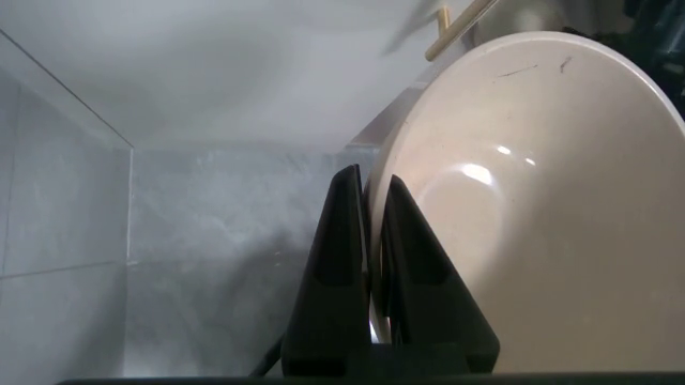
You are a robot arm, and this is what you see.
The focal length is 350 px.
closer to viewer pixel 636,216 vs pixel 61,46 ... pixel 636,216
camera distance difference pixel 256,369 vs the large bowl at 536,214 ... 58.4 centimeters
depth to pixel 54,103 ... 41.5 centimeters
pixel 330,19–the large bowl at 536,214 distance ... 23.2 centimeters
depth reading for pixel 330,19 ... 30.0 centimeters
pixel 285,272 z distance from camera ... 79.0 centimeters
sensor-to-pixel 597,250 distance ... 15.9 centimeters
